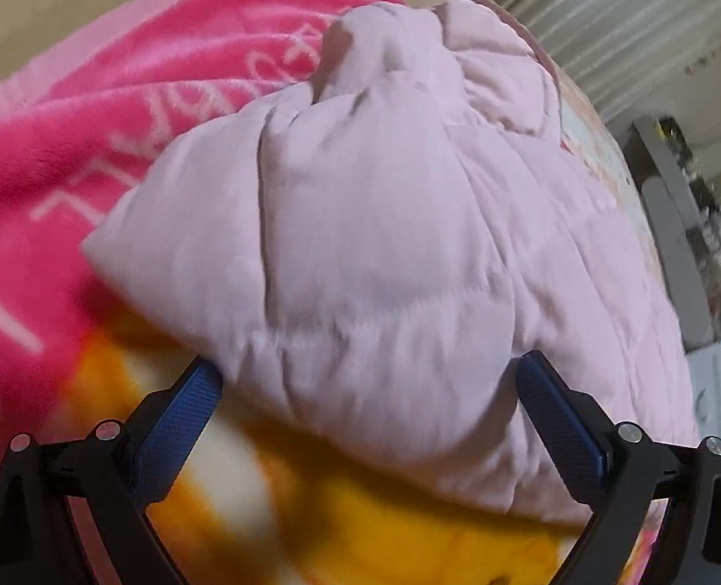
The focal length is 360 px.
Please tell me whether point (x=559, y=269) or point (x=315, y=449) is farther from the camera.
Point (x=315, y=449).
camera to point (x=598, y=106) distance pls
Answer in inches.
76.4 inches.
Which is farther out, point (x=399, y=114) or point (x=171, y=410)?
Point (x=399, y=114).
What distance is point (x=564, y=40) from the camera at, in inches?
66.6 inches.
